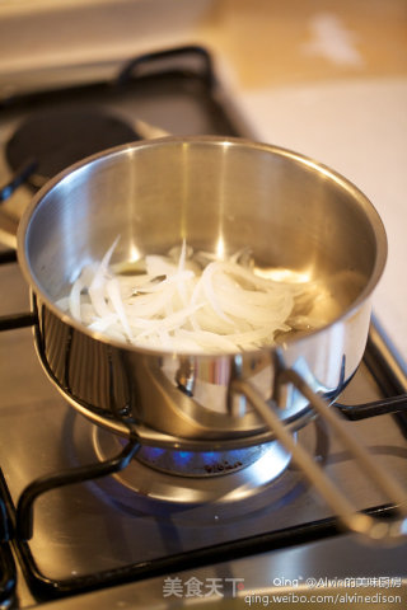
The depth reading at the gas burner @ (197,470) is 60.0 cm.
